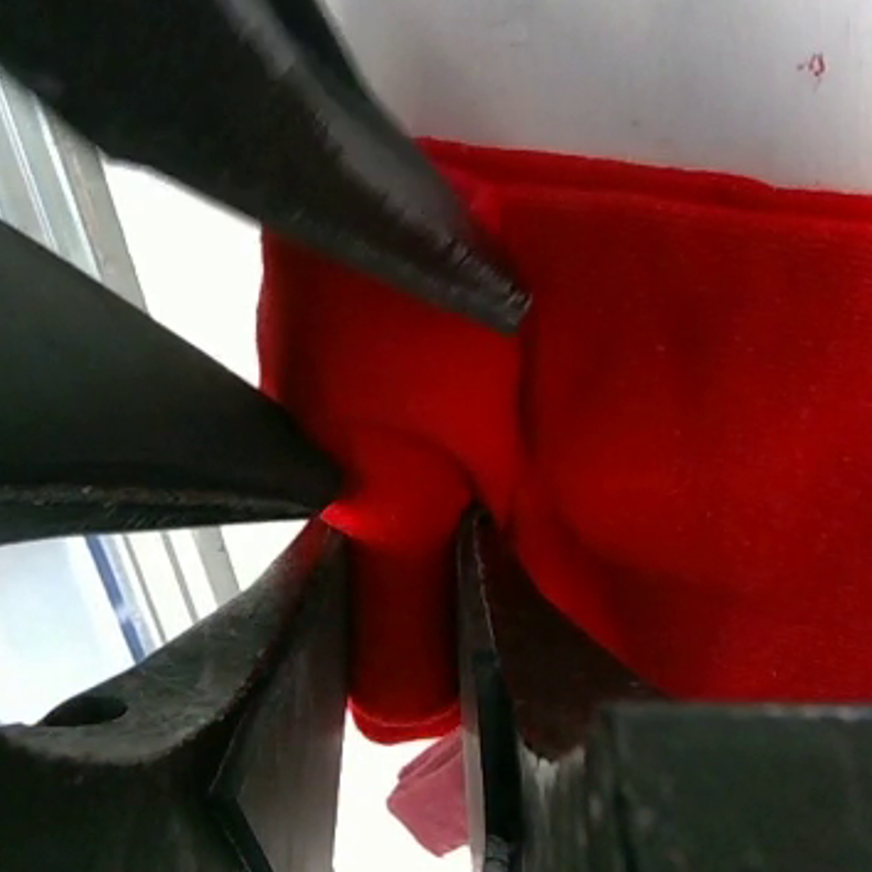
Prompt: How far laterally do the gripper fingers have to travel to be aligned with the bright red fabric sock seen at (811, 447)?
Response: It's 4.5 cm to the right.

